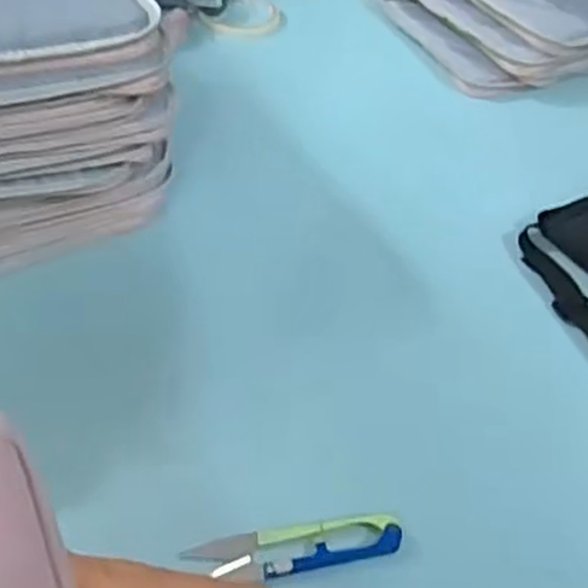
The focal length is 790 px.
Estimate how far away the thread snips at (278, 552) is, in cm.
43.4
